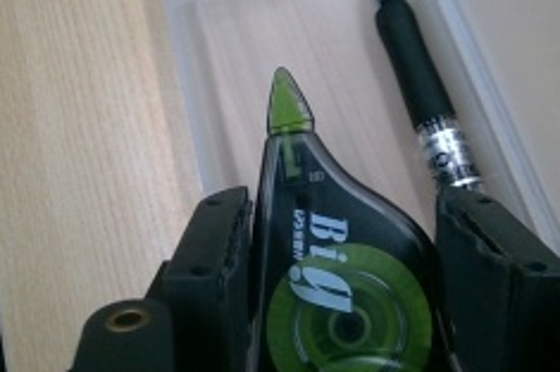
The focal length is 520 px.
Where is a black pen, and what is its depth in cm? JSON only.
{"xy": [425, 94], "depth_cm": 14.1}
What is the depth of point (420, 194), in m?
0.14
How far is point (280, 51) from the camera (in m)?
0.16
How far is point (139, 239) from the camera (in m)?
0.15
